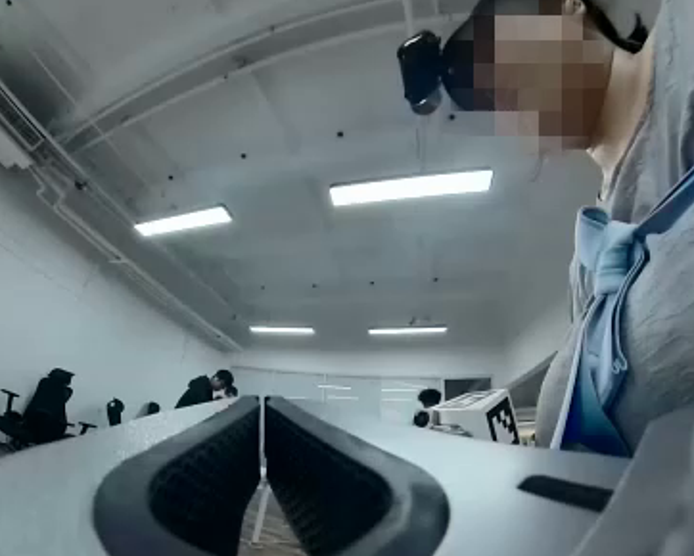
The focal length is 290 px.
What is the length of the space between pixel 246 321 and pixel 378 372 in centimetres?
267.1

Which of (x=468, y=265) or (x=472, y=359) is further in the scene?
(x=472, y=359)

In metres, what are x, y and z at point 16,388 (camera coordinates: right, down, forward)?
(-3.431, 1.367, 1.735)

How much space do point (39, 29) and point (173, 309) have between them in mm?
4521

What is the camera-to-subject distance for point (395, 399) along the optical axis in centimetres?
523.5

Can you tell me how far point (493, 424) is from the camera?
0.26 meters

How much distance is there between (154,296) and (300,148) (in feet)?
10.83

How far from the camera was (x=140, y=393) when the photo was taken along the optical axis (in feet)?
11.94

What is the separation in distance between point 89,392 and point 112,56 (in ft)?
13.14

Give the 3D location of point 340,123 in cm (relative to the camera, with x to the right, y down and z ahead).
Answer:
(-0.4, -142.7, 251.9)

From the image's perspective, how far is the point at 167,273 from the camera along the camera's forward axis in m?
4.09

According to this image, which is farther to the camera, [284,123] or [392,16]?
[284,123]

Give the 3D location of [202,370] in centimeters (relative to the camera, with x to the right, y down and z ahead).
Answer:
(-284.3, 198.1, 527.9)

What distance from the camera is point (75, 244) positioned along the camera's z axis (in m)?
2.65

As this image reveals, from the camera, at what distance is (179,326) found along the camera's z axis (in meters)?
4.68

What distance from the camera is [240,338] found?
237.87 inches

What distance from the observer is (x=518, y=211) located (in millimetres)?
3603

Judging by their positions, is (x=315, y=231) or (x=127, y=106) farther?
(x=315, y=231)

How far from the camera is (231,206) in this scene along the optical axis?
3466mm

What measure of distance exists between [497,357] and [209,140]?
5.75 metres

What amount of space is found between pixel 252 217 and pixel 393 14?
2826 millimetres

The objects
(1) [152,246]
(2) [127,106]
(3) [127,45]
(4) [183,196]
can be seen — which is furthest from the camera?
(1) [152,246]

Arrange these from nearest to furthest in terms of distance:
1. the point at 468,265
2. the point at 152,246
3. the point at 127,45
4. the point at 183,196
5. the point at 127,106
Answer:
the point at 127,45, the point at 127,106, the point at 183,196, the point at 152,246, the point at 468,265
